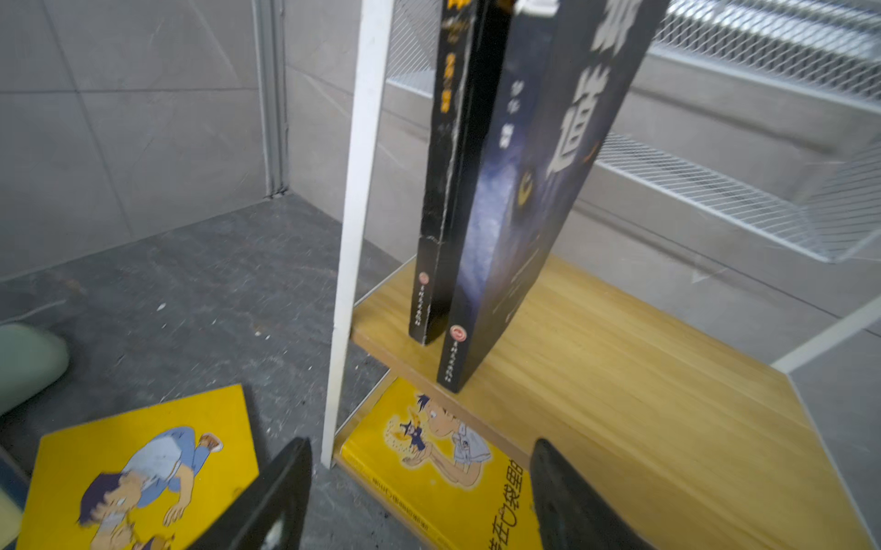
> In a depth map from this camera where larger values mean farther, would the labelled navy book @ (576, 48) have a smaller value than the cartoon boy @ (163, 466)?
Yes
> If arms enter from the left and right edges of the photo and the nearer arm always does the grasp, should the right arm take the cartoon boy @ (163, 466)?
No
> Leave the rightmost of the two items and take the other. Which one gets taken, the yellow book @ (442, 474) or the cartoon boy @ (163, 466)?
The cartoon boy
> If the yellow book @ (442, 474) were exchanged with the labelled navy book @ (576, 48), would the yellow book @ (442, 474) have to travel leftward in the camera's view?
No
> If they were matching objects, which would take up fewer pixels in this wrist-camera shot, the yellow book @ (442, 474) or the labelled navy book @ (576, 48)?
The yellow book
